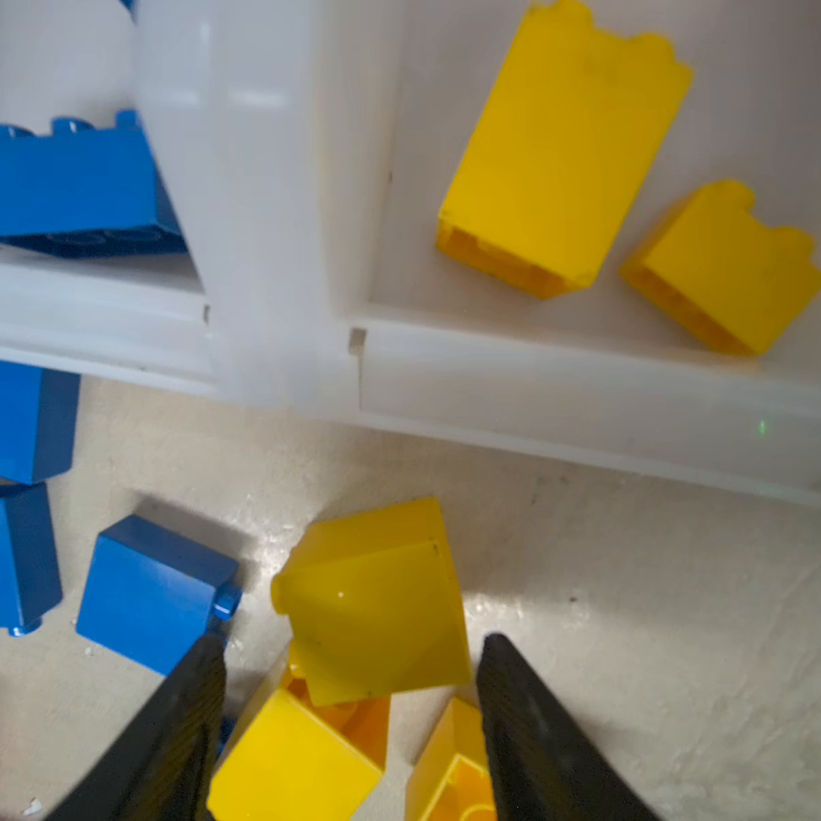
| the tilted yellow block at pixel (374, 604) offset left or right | 6mm to the right |
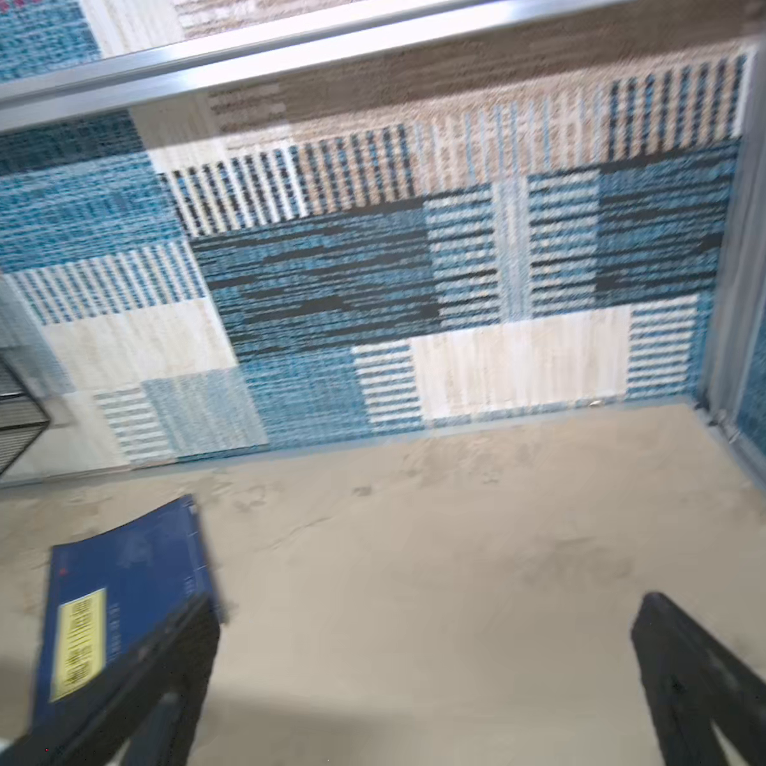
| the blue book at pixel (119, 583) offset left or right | 281mm to the left |
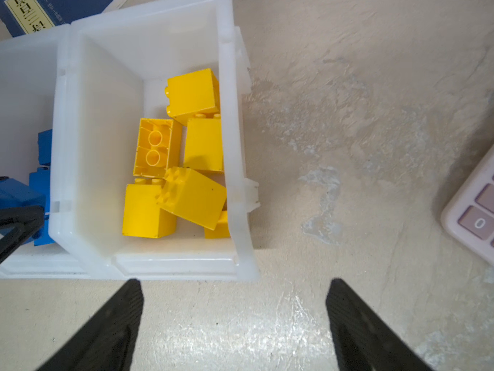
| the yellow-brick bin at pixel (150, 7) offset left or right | 54mm to the left |
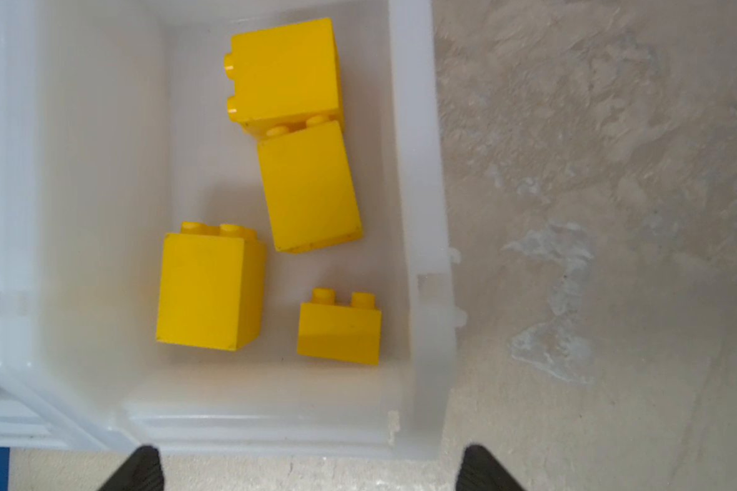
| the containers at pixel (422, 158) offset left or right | 28mm to the right |
